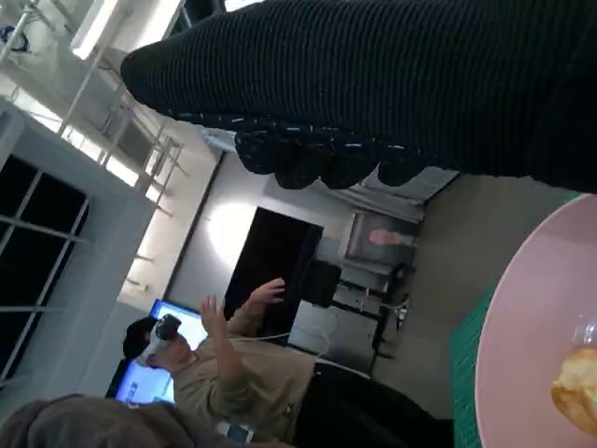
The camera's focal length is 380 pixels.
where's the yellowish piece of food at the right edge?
It's in the pink dish.
How much more distant from the viewpoint is the person at column 243, row 374 than the point at column 343, row 57?
1060 millimetres
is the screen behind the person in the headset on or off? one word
On
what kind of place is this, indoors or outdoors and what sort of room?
Indoor lab or workshop room
